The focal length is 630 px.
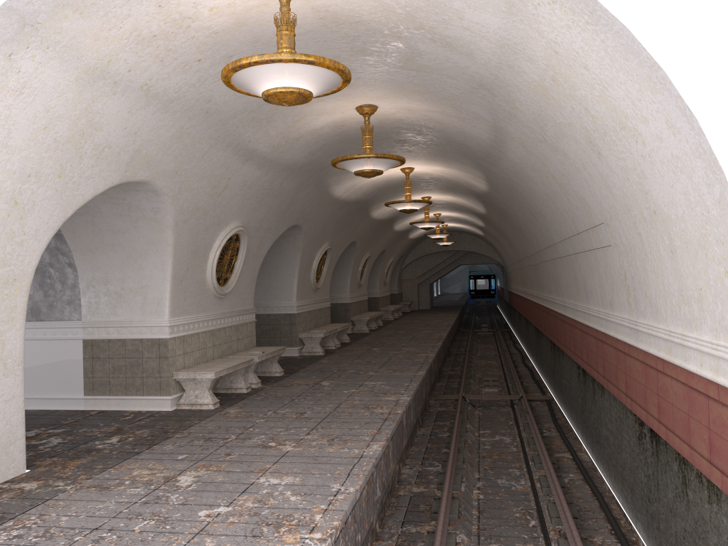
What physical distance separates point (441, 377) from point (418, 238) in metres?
13.7

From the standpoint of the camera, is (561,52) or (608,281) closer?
(561,52)

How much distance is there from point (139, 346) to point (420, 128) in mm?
5147

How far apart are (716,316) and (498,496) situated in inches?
195

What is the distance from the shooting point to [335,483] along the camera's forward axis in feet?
17.1

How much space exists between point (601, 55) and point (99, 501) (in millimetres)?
4839

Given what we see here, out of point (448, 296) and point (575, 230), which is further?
point (448, 296)

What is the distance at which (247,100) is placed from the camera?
7.15 m

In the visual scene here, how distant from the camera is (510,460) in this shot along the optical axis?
9.64 metres

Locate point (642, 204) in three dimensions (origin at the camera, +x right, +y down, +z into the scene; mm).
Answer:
(2149, -530, 4868)

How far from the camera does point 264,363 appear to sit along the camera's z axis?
11436 millimetres

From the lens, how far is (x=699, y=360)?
166 inches

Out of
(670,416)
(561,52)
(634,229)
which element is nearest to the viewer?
(561,52)

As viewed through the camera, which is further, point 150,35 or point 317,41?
point 317,41

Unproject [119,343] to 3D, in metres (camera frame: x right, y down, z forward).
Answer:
(-3.35, 0.96, 8.63)

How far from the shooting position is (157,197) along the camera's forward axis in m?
7.63

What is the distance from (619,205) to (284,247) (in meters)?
9.42

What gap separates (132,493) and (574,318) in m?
6.90

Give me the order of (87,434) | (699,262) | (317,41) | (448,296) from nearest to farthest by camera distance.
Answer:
(699,262) → (317,41) → (87,434) → (448,296)

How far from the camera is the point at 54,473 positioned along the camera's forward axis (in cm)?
572

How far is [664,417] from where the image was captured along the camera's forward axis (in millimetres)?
5135

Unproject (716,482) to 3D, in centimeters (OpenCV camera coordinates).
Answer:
(225, 133, 401)

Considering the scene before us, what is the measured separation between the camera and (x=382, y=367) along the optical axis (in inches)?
472
